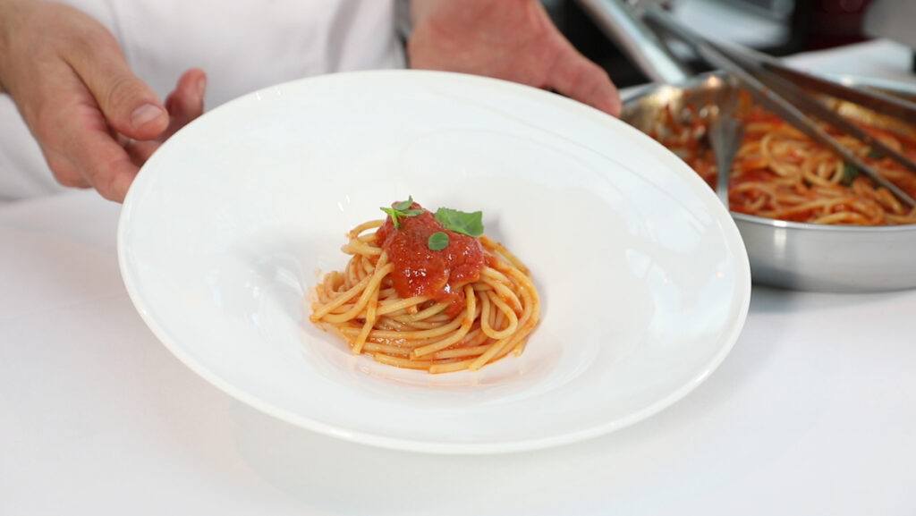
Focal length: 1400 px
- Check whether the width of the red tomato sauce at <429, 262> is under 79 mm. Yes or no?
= yes
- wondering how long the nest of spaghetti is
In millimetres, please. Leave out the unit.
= 102
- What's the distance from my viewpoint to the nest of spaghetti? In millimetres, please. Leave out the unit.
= 654
